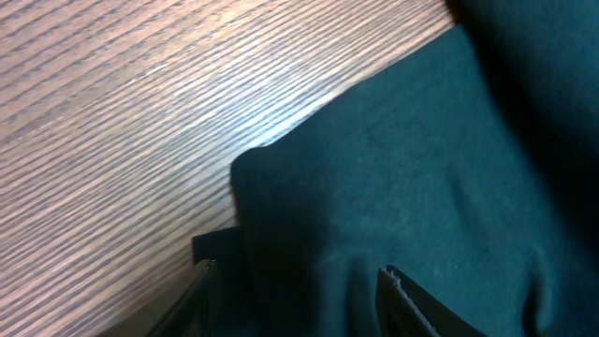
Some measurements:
Robot, how far are your fingertips from the dark cloth at pixel (431, 179)? [centimetres] Answer in a sentence.
The fingertips are 8.5 centimetres from the dark cloth at pixel (431, 179).
